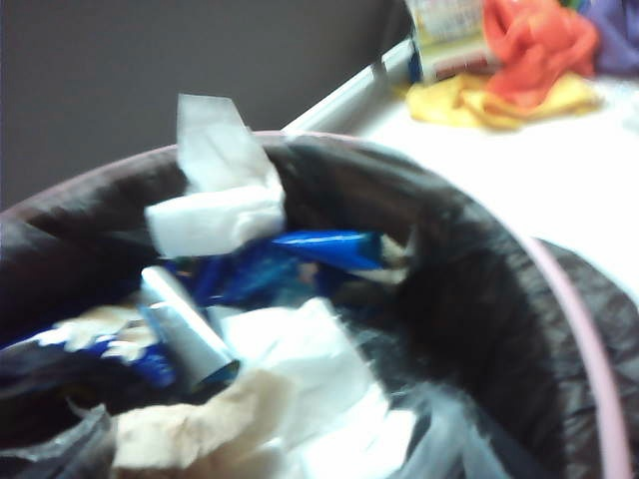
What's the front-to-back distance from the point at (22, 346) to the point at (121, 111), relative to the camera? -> ~31.6 cm
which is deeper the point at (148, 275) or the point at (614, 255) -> the point at (614, 255)
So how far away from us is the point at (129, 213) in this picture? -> ~21.0 cm
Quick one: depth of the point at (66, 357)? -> ~16.9 cm
